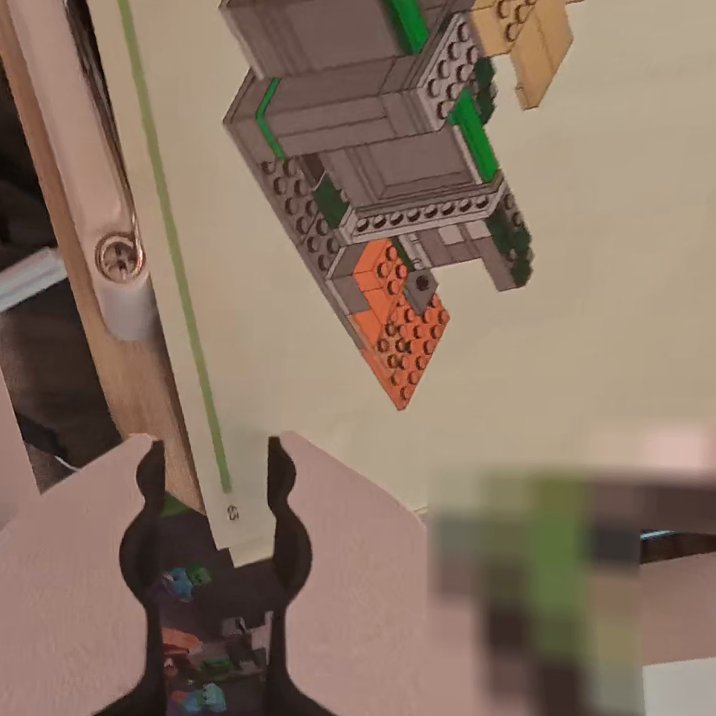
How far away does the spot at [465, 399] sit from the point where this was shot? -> 171 mm.
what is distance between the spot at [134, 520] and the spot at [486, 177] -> 125 mm.
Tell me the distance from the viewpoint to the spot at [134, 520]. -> 90 mm.
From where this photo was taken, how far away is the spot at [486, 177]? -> 173 mm.
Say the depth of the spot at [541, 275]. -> 180 mm.
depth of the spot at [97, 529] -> 86 mm.
